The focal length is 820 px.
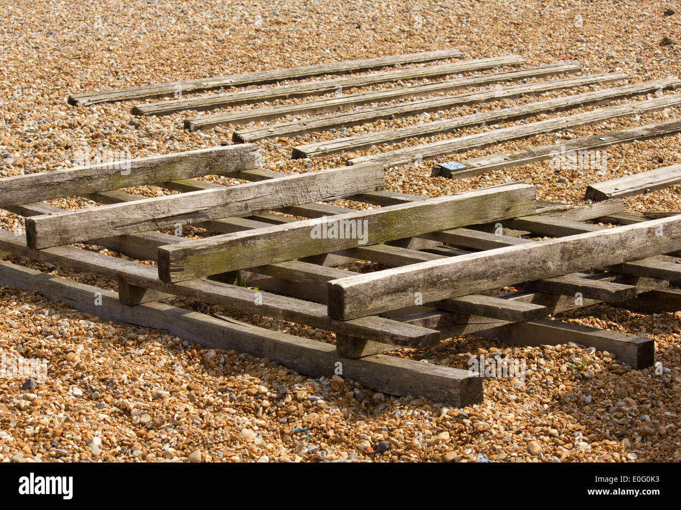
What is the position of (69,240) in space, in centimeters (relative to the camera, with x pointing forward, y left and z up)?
(595, 198, 10)

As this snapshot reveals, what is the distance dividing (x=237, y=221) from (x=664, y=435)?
369 cm

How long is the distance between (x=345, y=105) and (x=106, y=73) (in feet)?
10.9

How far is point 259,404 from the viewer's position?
14.9 feet

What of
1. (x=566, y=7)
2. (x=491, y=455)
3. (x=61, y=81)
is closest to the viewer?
(x=491, y=455)

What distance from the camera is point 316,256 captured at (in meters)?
6.22

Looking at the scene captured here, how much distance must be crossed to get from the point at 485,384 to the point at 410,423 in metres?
0.64

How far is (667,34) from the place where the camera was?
552 inches

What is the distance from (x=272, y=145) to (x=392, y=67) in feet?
12.9

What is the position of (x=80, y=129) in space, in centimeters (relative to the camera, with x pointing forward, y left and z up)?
(899, 287, 138)

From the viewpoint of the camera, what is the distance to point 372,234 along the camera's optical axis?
5.90m

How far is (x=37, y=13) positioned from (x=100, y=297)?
31.7ft

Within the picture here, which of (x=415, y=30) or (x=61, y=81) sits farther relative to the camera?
(x=415, y=30)

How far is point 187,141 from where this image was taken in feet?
29.5

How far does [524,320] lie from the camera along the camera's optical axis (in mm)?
4697

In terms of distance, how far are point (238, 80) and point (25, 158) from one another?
3617 millimetres

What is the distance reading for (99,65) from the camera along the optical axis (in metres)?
11.3

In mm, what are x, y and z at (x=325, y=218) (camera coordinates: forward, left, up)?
(5746, 109, 258)

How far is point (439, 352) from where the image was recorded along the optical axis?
16.7 ft

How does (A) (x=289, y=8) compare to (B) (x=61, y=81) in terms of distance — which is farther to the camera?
(A) (x=289, y=8)

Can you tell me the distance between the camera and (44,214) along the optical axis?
6.34 m

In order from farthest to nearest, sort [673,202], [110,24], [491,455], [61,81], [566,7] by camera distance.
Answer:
[566,7], [110,24], [61,81], [673,202], [491,455]

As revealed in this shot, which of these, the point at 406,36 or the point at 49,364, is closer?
the point at 49,364
